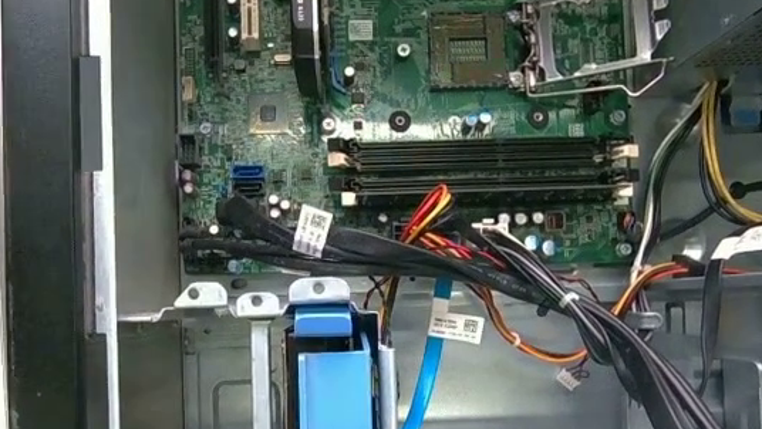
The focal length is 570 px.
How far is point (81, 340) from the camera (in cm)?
14.8
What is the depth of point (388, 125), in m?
0.305
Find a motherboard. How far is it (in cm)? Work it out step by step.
Pixel: (350, 75)
Edges: (179, 105), (627, 105)
Size in the image = 627 - 179 = 448 px
Real size ~ 24.2 cm
Depth = focal length * real size / size in the image = 570 * 24.2 / 448 = 30.8 cm
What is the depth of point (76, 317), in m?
0.147
